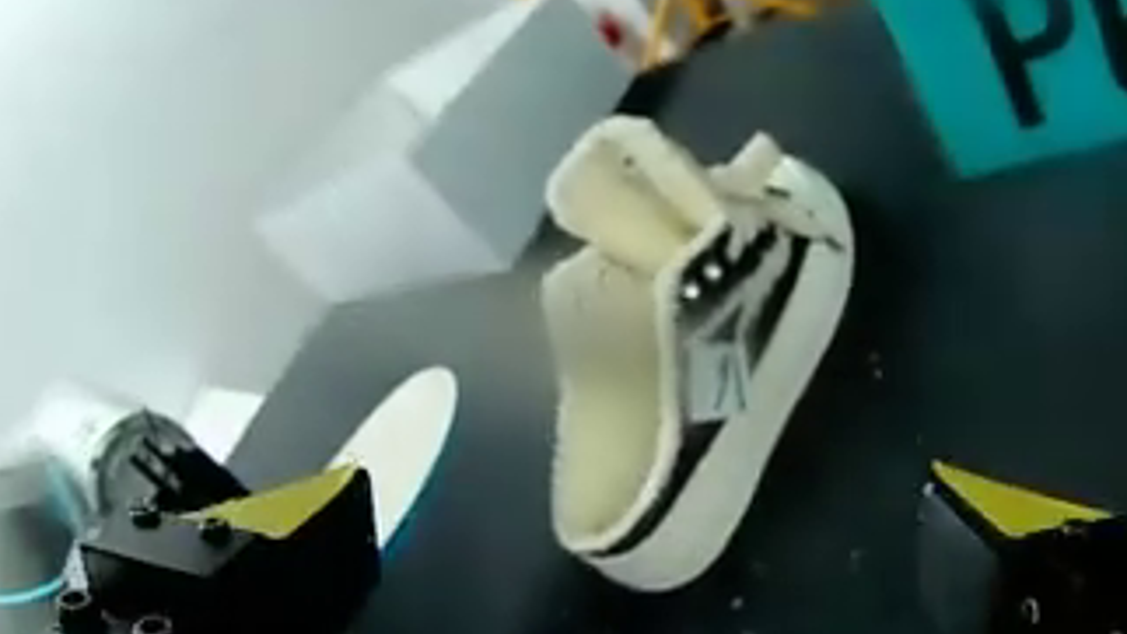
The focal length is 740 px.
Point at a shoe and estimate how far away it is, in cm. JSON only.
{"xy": [705, 285], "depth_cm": 33.1}
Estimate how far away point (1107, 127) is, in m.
0.33
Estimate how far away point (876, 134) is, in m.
0.47
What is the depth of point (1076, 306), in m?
0.29
